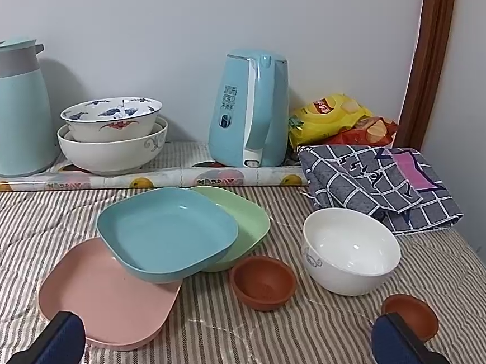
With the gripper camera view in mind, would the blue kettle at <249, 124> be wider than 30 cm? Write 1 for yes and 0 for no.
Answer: 0
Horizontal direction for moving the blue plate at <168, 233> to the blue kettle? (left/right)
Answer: right
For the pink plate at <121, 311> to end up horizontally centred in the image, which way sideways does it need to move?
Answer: right
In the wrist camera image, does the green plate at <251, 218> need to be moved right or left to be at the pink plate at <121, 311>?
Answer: left
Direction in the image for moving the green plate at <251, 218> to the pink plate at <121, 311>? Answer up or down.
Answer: down
